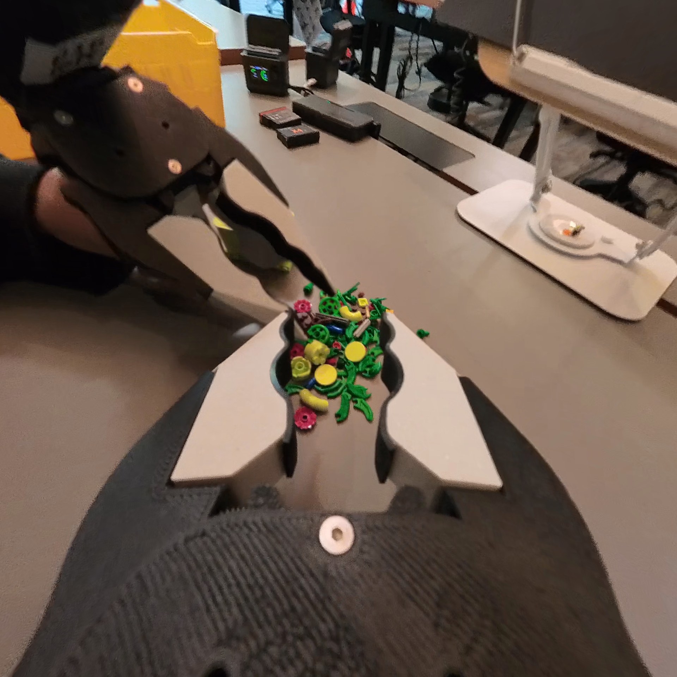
- Depth-wise, the point at (326, 84) or the point at (434, 246): which comes first?
(a) the point at (434, 246)
(b) the point at (326, 84)
- a
- Any idea how far the point at (63, 366) is from the point at (113, 350)?
(a) 54 mm
(b) 30 mm
- b
- What's nearer the camera in this picture, the point at (9, 471) or the point at (387, 47)?
(a) the point at (387, 47)
(b) the point at (9, 471)
- b
- Determine whether the point at (448, 71) or the point at (63, 366) is closer to the camera.
(a) the point at (448, 71)
(b) the point at (63, 366)
- b
